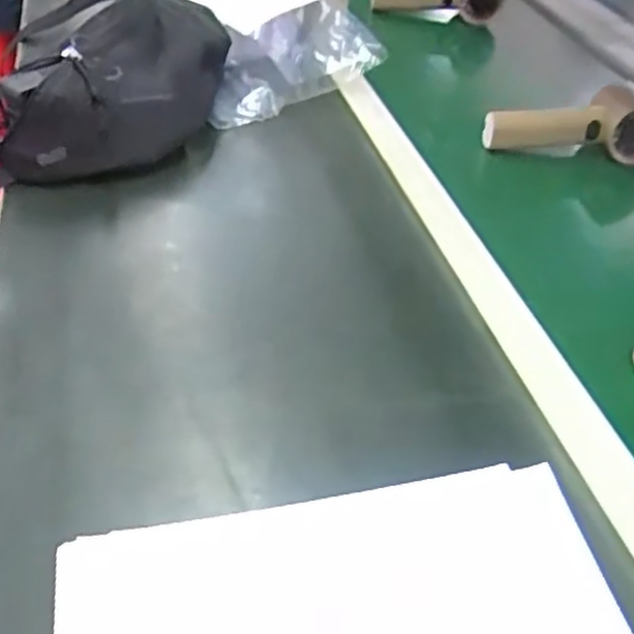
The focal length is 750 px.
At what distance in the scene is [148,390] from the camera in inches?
17.58

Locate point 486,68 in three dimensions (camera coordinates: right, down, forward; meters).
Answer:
(0.219, -0.320, 0.958)

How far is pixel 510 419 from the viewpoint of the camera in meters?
0.423

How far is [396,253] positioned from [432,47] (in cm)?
45.3

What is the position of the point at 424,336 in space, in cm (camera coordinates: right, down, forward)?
(6.8, 1.2, 47.7)

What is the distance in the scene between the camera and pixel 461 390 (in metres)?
0.443

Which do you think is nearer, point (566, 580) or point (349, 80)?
point (566, 580)

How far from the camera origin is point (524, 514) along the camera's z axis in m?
0.395

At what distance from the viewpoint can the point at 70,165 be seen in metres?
0.602

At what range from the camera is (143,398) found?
44.1 cm

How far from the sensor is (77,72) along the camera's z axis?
588mm

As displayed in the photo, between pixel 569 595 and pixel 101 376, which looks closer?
pixel 569 595

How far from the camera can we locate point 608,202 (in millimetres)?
669

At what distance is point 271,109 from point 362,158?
0.436ft

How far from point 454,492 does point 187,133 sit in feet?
1.265

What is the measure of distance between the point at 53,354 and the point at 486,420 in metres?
0.261

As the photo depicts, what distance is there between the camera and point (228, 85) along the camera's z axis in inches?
28.61

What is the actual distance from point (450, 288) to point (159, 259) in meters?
0.205

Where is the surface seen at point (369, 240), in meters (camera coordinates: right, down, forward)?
(0.038, -0.055, 0.543)

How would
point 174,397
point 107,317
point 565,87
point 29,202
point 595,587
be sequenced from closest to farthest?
point 595,587 < point 174,397 < point 107,317 < point 29,202 < point 565,87

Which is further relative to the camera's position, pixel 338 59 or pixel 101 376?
pixel 338 59

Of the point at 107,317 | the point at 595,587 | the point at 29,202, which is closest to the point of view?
the point at 595,587

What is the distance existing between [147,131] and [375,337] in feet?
0.912
